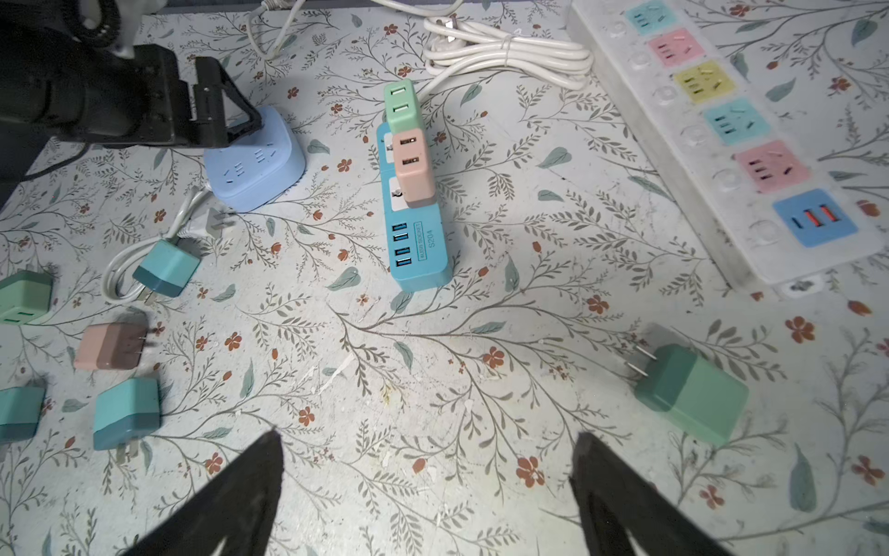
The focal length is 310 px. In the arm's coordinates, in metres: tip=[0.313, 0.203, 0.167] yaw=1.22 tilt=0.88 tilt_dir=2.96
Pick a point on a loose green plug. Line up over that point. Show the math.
Loose green plug: at (693, 392)
Where the gripper would land: (465, 425)
Gap right in the image ≈ 0.145 m
Gap up in the image ≈ 0.018 m
Image right, in the arm's axes = (cos(yaw), sin(yaw)) = (cos(1.22), sin(1.22)) = (0.344, 0.939)
Image up, in the arm's axes = (-sin(yaw), cos(yaw)) = (-0.939, 0.344)
Move = gap right · image right + gap up · image up = 0.145 · (0.344, 0.939) + 0.018 · (-0.939, 0.344) = (0.033, 0.142) m
Goal = tip + move = (0.313, 0.203) + (0.033, 0.142) = (0.346, 0.345) m
Distance to move = √(0.033² + 0.142²) = 0.146 m
Lined up already (within 0.02 m)? 0.146 ≥ 0.02, so no
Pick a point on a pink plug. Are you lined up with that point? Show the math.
Pink plug: at (414, 166)
Where the gripper would land: (465, 425)
Gap right in the image ≈ -0.022 m
Gap up in the image ≈ 0.165 m
Image right, in the arm's axes = (cos(yaw), sin(yaw)) = (cos(1.22), sin(1.22)) = (0.344, 0.939)
Image up, in the arm's axes = (-sin(yaw), cos(yaw)) = (-0.939, 0.344)
Move = gap right · image right + gap up · image up = -0.022 · (0.344, 0.939) + 0.165 · (-0.939, 0.344) = (-0.163, 0.036) m
Goal = tip + move = (0.313, 0.203) + (-0.163, 0.036) = (0.150, 0.239) m
Distance to move = √((-0.163)² + 0.036²) = 0.167 m
Lined up (within 0.02 m)? 0.167 ≥ 0.02, so no
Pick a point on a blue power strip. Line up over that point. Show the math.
Blue power strip: at (418, 250)
Where the gripper would land: (465, 425)
Gap right in the image ≈ -0.029 m
Gap up in the image ≈ 0.125 m
Image right, in the arm's axes = (cos(yaw), sin(yaw)) = (cos(1.22), sin(1.22)) = (0.344, 0.939)
Image up, in the arm's axes = (-sin(yaw), cos(yaw)) = (-0.939, 0.344)
Move = gap right · image right + gap up · image up = -0.029 · (0.344, 0.939) + 0.125 · (-0.939, 0.344) = (-0.127, 0.016) m
Goal = tip + move = (0.313, 0.203) + (-0.127, 0.016) = (0.186, 0.219) m
Distance to move = √((-0.127)² + 0.016²) = 0.128 m
Lined up already (within 0.02 m)? 0.128 ≥ 0.02, so no
